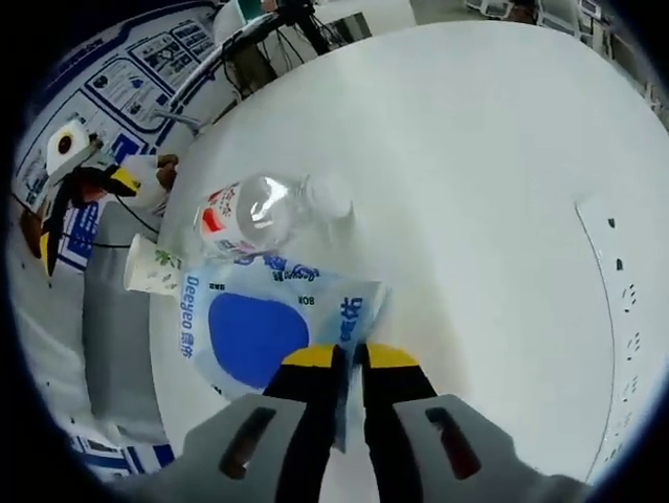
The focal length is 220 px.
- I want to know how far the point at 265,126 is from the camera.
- About 0.275 metres from the camera.
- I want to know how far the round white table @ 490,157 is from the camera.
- About 0.125 metres from the camera.
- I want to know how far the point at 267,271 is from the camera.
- About 0.170 metres from the camera.
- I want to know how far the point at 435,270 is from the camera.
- About 0.123 metres from the camera.
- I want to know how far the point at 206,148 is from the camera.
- About 0.366 metres from the camera.
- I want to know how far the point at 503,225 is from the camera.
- About 0.110 metres from the camera.
